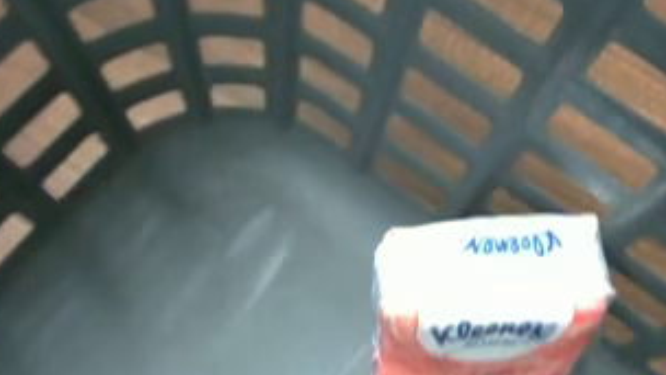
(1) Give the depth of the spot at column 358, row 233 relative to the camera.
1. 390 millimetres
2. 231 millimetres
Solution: 2
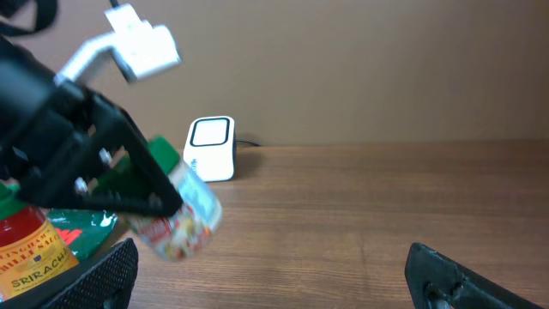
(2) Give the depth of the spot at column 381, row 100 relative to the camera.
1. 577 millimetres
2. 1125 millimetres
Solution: 1
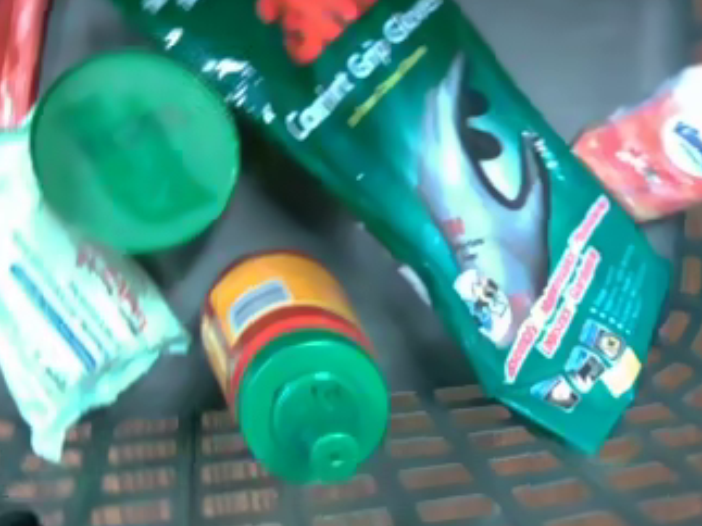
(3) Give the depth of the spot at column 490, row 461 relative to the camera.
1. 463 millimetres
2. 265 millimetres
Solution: 2
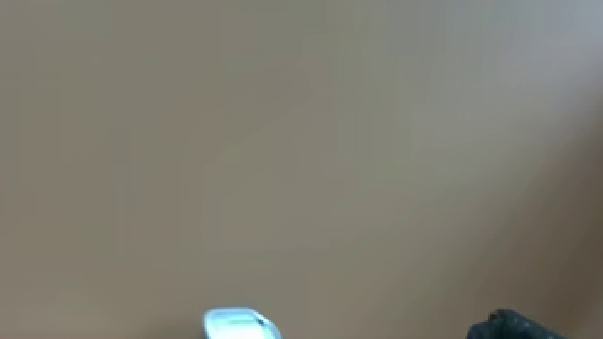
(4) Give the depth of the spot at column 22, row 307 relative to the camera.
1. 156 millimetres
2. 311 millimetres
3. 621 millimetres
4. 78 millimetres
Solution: 3
